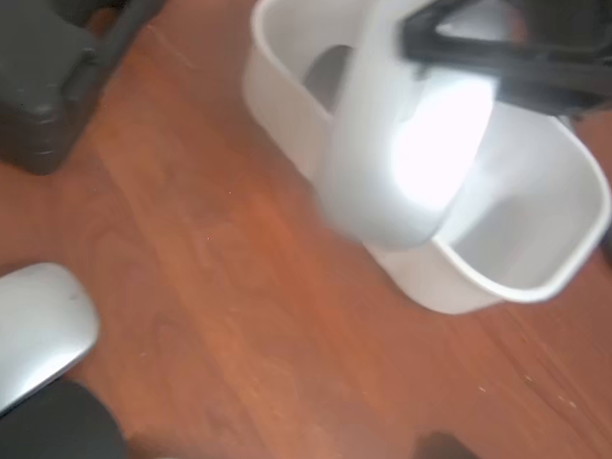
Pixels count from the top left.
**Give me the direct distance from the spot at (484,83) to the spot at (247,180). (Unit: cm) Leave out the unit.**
16.3

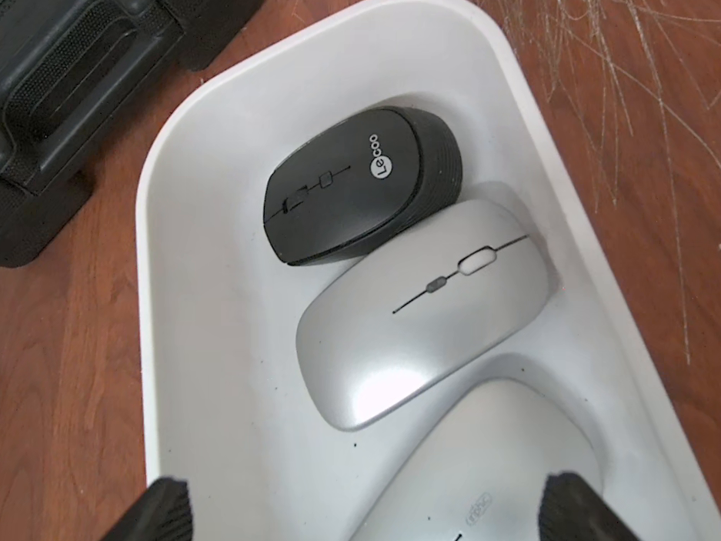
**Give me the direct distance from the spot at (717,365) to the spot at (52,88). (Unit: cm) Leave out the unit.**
35.7

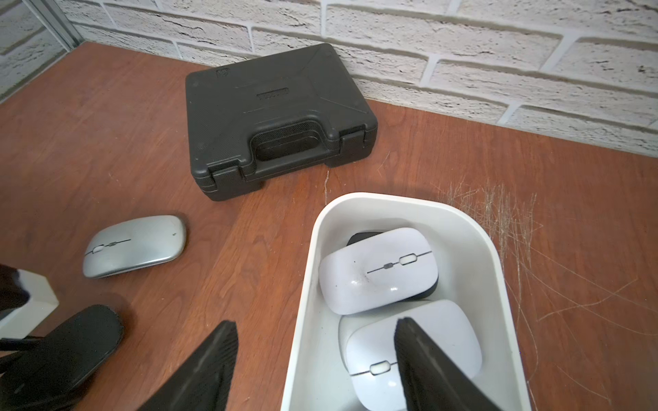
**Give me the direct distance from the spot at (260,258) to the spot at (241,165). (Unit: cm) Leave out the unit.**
10.4

